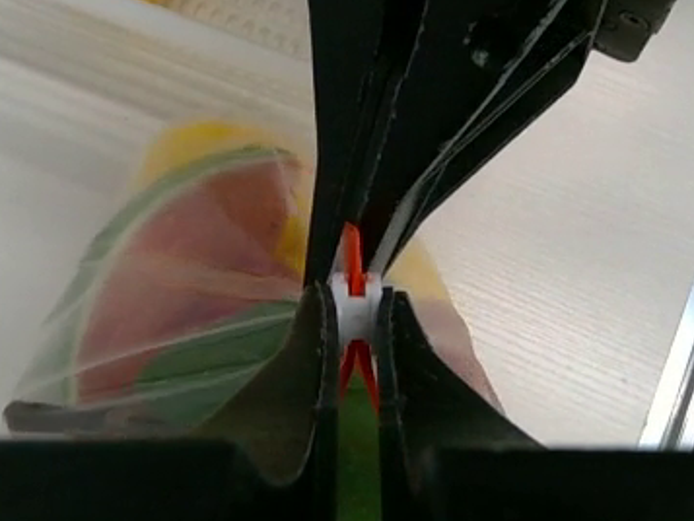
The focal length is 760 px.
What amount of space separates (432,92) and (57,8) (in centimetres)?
36.5

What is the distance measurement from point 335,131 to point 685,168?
0.33 meters

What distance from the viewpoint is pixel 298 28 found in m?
0.41

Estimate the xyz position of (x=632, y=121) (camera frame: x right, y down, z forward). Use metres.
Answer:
(0.159, -0.077, 0.411)

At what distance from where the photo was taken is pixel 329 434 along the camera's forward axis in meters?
0.09

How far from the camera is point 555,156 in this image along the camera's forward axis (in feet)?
1.34

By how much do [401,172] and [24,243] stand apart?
0.32 m

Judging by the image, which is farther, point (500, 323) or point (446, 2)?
point (500, 323)

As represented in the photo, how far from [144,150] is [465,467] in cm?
39.8

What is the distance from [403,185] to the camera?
0.14 m

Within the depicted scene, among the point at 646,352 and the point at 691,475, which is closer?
the point at 691,475

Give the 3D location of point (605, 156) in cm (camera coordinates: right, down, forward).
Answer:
(14.2, -5.7, 40.8)

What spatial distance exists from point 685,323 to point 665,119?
113 mm

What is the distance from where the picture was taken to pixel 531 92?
163mm

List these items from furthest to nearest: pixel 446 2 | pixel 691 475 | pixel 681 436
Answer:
pixel 681 436 > pixel 446 2 > pixel 691 475

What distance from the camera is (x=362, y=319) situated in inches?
5.16

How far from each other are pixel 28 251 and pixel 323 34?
0.32 m

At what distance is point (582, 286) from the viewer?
0.40 metres

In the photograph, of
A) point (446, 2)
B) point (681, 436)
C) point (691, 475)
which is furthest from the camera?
point (681, 436)

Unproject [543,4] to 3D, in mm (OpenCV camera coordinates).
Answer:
(27, -36, 103)

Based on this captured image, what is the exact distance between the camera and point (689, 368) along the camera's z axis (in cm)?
39.2

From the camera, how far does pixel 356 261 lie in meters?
0.15

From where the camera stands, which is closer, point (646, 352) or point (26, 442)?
point (26, 442)
